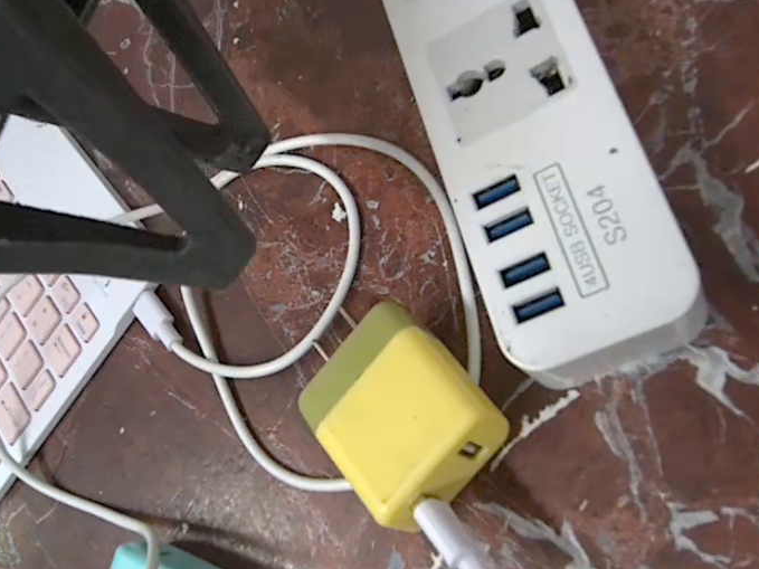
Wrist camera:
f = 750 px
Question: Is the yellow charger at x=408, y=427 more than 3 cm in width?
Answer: Yes.

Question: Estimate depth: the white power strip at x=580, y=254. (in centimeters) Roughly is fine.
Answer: The white power strip at x=580, y=254 appears at a camera distance of 19 cm.

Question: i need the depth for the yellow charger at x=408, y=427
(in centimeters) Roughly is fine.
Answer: Looking through the camera, the yellow charger at x=408, y=427 is about 20 cm away.

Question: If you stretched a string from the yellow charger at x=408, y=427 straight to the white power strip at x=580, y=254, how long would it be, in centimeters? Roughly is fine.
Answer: The 3D distance between the yellow charger at x=408, y=427 and the white power strip at x=580, y=254 comes to 6 cm.

